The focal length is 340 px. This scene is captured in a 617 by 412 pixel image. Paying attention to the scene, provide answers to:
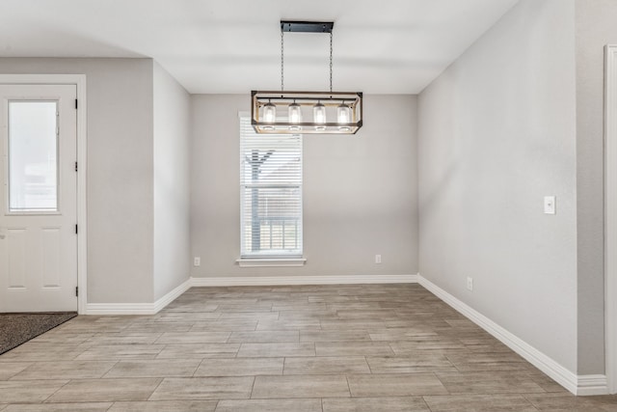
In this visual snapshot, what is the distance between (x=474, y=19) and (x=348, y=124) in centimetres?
141

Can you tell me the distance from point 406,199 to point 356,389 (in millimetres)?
3266

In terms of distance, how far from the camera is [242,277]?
15.9 ft

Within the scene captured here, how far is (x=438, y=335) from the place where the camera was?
3.02 meters

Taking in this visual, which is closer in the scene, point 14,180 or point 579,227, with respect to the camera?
point 579,227

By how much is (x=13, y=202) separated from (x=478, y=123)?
4863 mm

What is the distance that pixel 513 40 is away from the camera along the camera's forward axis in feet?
8.82

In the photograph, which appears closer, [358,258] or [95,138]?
[95,138]

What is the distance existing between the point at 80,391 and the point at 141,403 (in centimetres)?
48

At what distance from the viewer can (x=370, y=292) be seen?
14.5 ft

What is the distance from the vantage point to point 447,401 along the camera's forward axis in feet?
6.65

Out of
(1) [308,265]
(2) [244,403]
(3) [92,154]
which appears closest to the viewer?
(2) [244,403]

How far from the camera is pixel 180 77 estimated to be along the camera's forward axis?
13.7 ft

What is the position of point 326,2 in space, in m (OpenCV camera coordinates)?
(0.14, -1.61, 2.66)

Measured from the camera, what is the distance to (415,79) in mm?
4309

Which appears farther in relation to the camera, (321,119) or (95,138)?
(95,138)

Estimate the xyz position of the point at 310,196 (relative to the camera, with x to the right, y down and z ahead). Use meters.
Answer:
(0.04, -0.14, 4.88)

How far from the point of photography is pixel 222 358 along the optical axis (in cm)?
260

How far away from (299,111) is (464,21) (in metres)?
1.63

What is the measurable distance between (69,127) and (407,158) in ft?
13.9

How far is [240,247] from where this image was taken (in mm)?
4836

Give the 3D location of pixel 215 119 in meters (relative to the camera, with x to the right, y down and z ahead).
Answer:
(-1.34, -1.25, 4.82)

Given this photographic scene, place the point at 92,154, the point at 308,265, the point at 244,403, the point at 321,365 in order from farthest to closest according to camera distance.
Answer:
the point at 308,265
the point at 92,154
the point at 321,365
the point at 244,403
